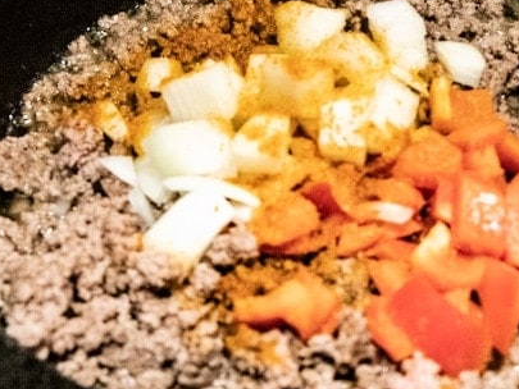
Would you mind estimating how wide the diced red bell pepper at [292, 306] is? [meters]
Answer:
0.018
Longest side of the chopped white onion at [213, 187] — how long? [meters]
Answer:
0.032
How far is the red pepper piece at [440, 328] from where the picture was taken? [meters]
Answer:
0.335
